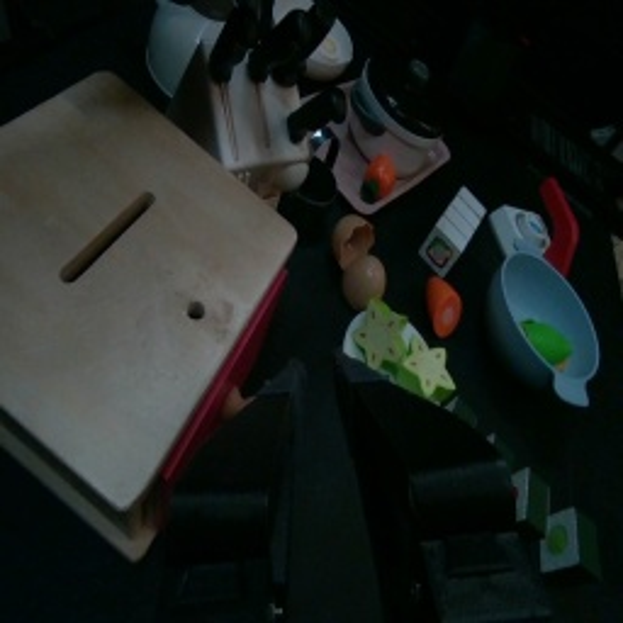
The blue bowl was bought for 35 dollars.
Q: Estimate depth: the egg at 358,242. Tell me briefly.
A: The camera is 51.0 centimeters from the egg at 358,242.
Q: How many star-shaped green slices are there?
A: There are two star-shaped green slices.
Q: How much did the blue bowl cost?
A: The blue bowl cost 35 dollars.
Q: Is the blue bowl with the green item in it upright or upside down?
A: Upright
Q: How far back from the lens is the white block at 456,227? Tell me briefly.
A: Looks like 53.4 centimeters.
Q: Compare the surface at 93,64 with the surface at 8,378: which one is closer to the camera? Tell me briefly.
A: That's the surface at 8,378.
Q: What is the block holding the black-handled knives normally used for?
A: Storing kitchen knives
